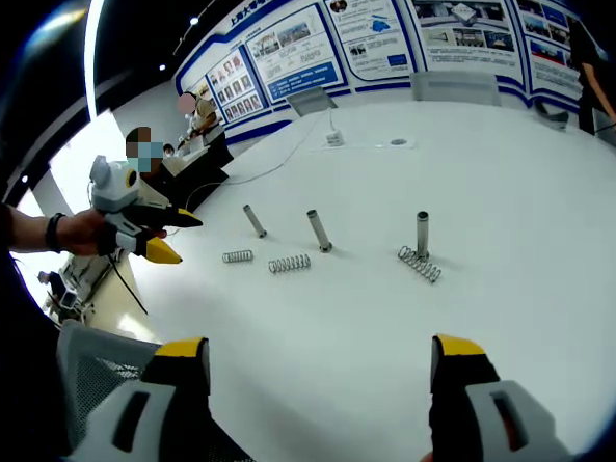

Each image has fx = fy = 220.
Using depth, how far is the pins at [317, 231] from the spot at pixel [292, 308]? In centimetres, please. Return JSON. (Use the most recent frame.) {"answer_cm": 9.3}
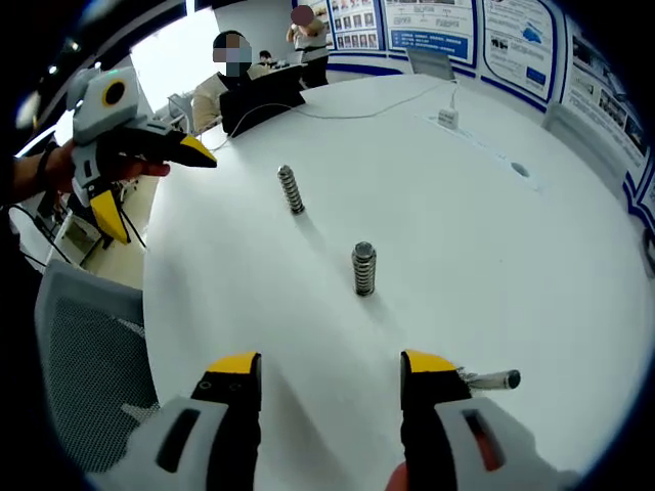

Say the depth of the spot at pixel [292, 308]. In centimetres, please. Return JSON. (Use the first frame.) {"answer_cm": 22.4}
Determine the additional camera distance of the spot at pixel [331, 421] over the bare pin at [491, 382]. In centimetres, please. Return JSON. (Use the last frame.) {"answer_cm": 3.5}
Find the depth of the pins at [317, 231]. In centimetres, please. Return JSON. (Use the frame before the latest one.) {"answer_cm": 25.5}
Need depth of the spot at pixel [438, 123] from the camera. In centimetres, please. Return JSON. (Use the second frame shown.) {"answer_cm": 33.7}
